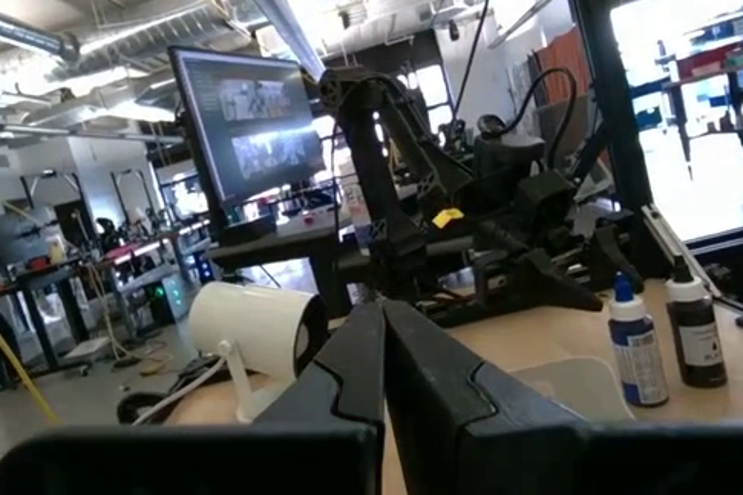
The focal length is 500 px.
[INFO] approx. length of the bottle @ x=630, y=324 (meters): 0.122
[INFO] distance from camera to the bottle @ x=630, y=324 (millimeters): 436
